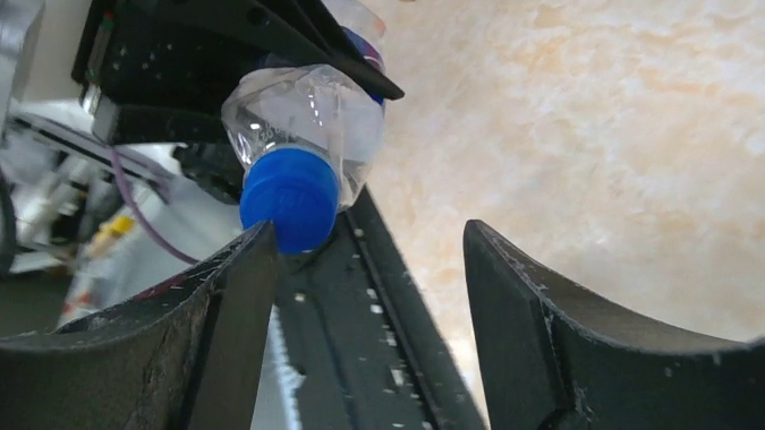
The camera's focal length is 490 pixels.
Operator: Sliding a ruler held flat across the picture from its bottom edge upward, which of the blue cap at (289, 197) or the labelled bottle at (302, 118) does the ruler reach first?
Robot: The blue cap
Operator: If y coordinates were measured upward from the bottom edge of the photo, which of the blue cap at (289, 197) or the labelled bottle at (302, 118) would have the smaller y?
Robot: The blue cap
